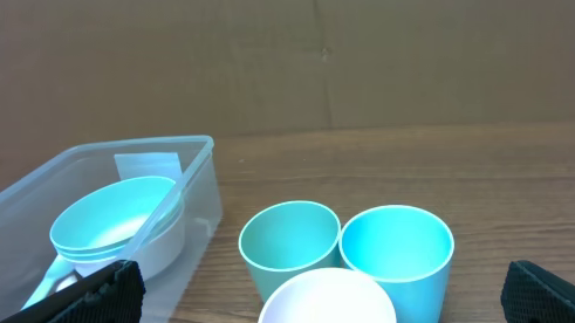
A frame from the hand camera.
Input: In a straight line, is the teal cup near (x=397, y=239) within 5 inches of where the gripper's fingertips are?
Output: No
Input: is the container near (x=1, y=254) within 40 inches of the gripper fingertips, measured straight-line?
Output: Yes
